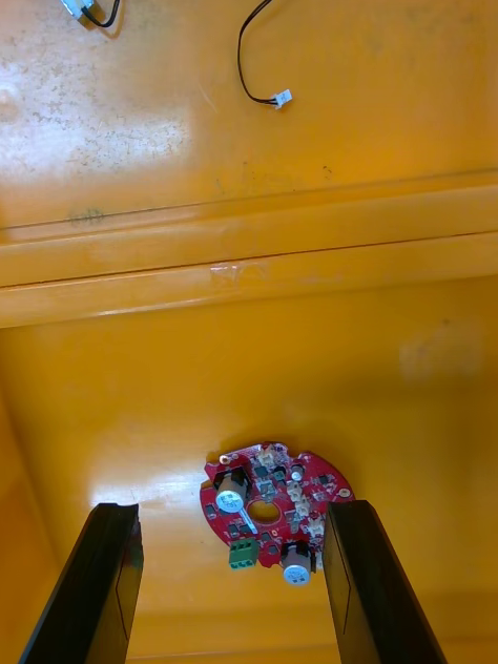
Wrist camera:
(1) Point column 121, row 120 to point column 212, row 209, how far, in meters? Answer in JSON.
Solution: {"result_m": 0.059}
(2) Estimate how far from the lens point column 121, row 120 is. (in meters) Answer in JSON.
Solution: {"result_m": 0.187}
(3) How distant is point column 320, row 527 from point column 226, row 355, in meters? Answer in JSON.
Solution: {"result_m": 0.118}
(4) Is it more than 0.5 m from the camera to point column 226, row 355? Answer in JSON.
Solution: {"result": false}
